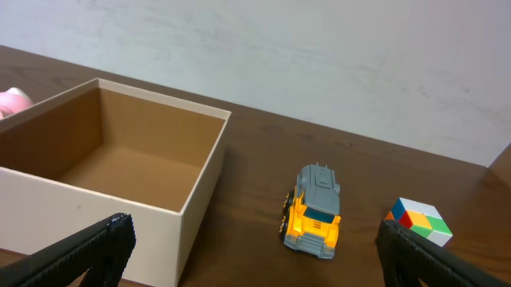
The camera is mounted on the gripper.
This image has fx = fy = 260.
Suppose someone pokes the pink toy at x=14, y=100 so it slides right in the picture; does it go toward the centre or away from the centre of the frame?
Toward the centre.
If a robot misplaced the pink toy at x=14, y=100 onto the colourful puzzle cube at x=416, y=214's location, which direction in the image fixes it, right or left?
Left.
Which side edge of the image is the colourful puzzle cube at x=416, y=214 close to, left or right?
Right.
